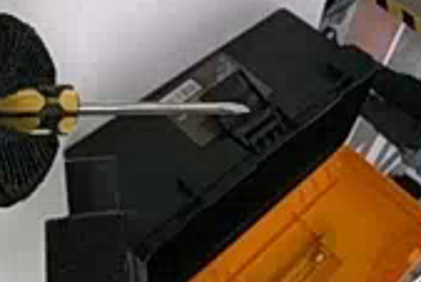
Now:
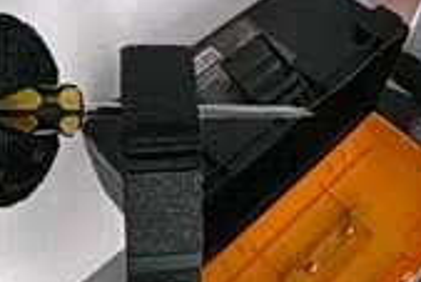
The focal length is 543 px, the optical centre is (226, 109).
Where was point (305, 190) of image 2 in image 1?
[277, 218]
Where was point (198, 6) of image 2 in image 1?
[179, 42]
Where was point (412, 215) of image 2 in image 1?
[379, 244]
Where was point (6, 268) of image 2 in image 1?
out of view
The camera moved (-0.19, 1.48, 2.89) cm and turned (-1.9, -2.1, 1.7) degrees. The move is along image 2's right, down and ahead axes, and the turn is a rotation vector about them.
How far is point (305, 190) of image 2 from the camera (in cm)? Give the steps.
Match in image 1: (277, 218)
Lens distortion: small
Without the rotation = (277, 218) rotated by (1.9, 2.1, -1.7) degrees = (300, 198)
Shift in y = 198 - 190 = 8 px, too small to triangulate
Depth ≈ 71.5 cm
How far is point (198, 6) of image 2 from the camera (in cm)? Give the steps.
Match in image 1: (179, 42)
Lens distortion: small
Without the rotation = (179, 42) rotated by (1.9, 2.1, -1.7) degrees = (197, 25)
Shift in y = 25 - 6 = 19 px
Pixels from centre = 25 - 109 = -84 px
Depth = (focal length × move down - pixels from centre × move ahead) / shift = (543 × 1.48 - (-84) × 2.89) / 19 = (803.64 - (-242.76)) / 19 = 1046.4 / 19 = 55.1 cm
